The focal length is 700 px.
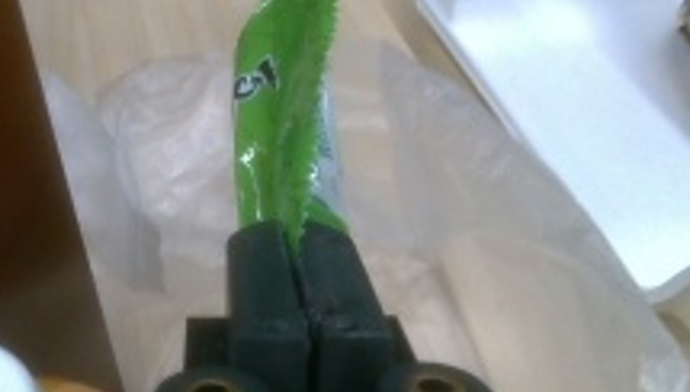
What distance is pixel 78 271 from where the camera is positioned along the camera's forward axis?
0.616 feet

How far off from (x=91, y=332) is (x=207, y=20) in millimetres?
265

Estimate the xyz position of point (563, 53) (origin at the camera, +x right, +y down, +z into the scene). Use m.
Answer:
(0.121, -0.081, 0.431)

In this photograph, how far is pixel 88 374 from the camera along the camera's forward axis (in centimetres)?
21.8

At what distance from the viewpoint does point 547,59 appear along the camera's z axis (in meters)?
0.426

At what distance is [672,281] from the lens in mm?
277

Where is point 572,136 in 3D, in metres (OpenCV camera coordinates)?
(0.114, -0.030, 0.385)

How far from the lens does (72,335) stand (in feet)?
0.646

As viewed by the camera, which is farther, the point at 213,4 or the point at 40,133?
the point at 213,4

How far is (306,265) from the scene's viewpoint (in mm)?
97

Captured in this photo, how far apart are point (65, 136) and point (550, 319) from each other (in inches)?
8.25

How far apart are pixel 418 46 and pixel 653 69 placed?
0.128 m

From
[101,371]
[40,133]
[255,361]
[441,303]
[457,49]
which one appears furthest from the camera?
[457,49]

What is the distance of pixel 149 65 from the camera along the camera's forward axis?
0.258 m

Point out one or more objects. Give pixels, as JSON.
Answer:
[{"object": "green packet", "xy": [287, 56]}]

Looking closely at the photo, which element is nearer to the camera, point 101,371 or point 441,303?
point 101,371

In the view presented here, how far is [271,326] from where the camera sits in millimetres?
80

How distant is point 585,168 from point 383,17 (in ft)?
0.502
